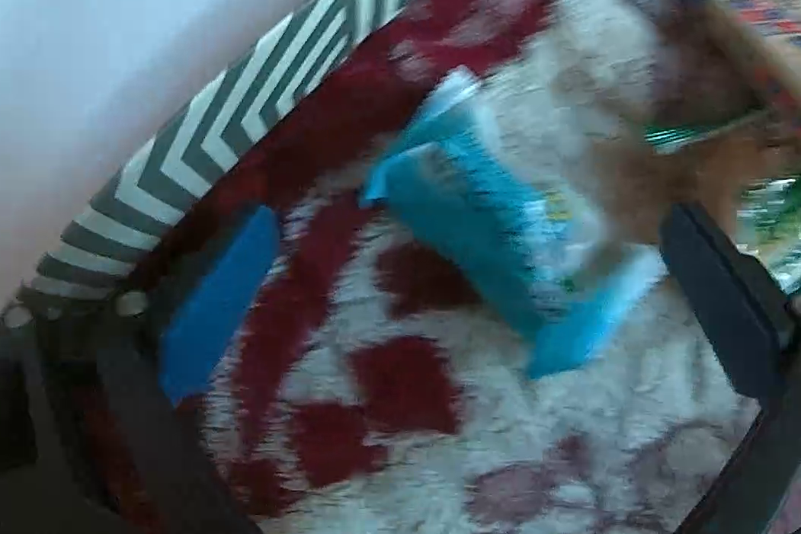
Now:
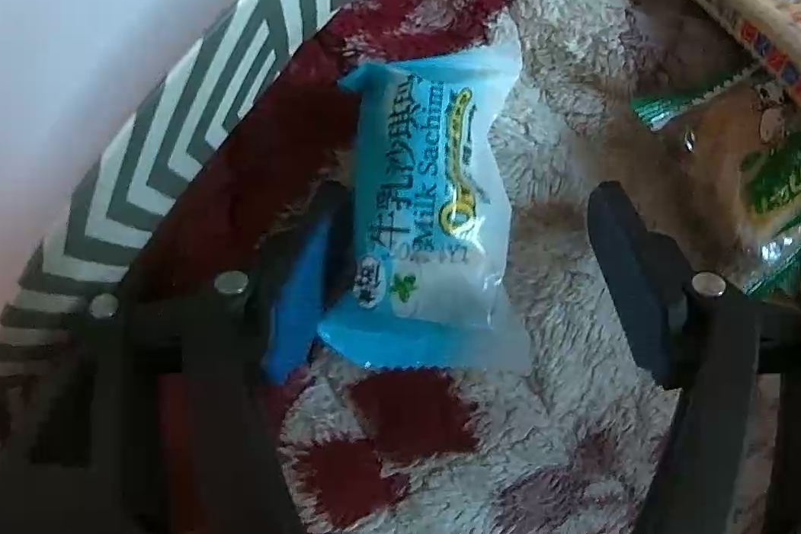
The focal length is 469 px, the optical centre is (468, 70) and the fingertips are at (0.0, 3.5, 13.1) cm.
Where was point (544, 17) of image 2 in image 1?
[577, 43]
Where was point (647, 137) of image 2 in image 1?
[660, 161]
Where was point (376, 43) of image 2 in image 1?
[420, 51]
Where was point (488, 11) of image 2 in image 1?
[524, 34]
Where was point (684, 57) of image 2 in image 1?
[702, 92]
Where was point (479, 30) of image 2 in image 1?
[515, 49]
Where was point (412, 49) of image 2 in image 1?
[452, 60]
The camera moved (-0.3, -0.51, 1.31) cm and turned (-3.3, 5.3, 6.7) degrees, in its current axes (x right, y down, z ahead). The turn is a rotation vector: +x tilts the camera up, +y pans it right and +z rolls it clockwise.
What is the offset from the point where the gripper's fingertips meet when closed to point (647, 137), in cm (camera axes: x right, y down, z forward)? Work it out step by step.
Same point in image 1: (660, 161)
Lens distortion: too large to triangulate
Estimated depth ≈ 13.7 cm
Right of the camera ≈ 5.5 cm
Down from the camera ≈ 2.1 cm
From the fingertips = (right, down, depth) - fingertips = (5.5, 2.1, 13.7) - (0.0, 3.5, 13.1) = (5.5, -1.4, 0.6) cm
Between the fingers? no
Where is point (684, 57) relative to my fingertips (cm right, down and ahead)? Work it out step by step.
Same point in image 1: (702, 92)
Lens distortion: too large to triangulate
Estimated depth ≈ 14.2 cm
Right of the camera ≈ 7.0 cm
Down from the camera ≈ -0.4 cm
From the fingertips = (right, down, depth) - fingertips = (7.0, -0.4, 14.2) - (0.0, 3.5, 13.1) = (7.0, -3.9, 1.1) cm
Between the fingers? no
